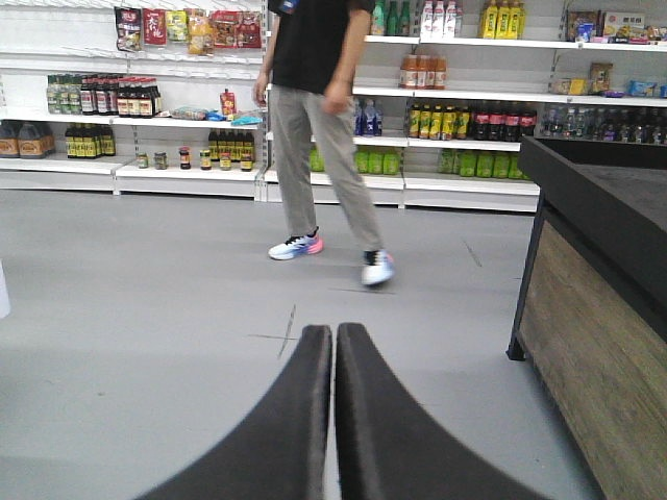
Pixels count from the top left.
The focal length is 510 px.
Need depth of the person @ (x=313, y=125) from the camera. (in m) -> 2.05 metres.
distance from camera to the shelves @ (x=470, y=184)? (in m) -> 3.26 metres.
Work out how far the surface at (x=235, y=467) is from the camera's viewpoint. (in m) -> 0.06 metres.
In terms of distance from the camera, does the surface at (x=110, y=50) exceed the surface at (x=281, y=125)? Reply YES or NO. -> YES.
Estimate the distance between the camera and the surface at (x=199, y=101). (in m) -> 3.47 metres.
